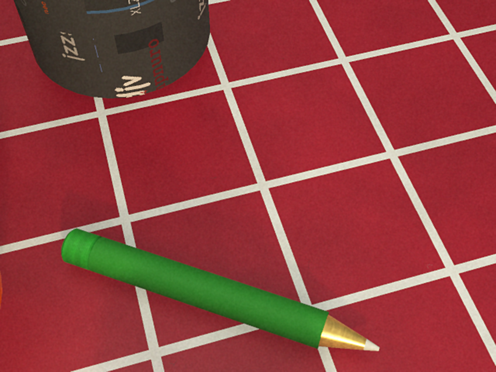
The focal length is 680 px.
Which lies at the greater depth: the surface at 149,53 or the surface at 134,264? Answer in JSON. Answer: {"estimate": "surface at 149,53"}
Taking 6 in as the threshold, is the surface at 118,91 beyond it from the camera? Answer in JSON. Answer: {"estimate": true}
distance from camera to the marker at pixel 210,292? Use inches. Answer in JSON. Answer: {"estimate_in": 8}
What's the distance from my viewpoint to the surface at 477,336? Use inches. Answer in JSON. Answer: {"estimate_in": 9}
Is the surface at 372,221 out past 4 in from the camera? Answer in JSON. Answer: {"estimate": true}
Which sits closer to the camera, the surface at 312,81 or the surface at 181,236, in this frame? Answer in JSON. Answer: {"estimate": "surface at 181,236"}
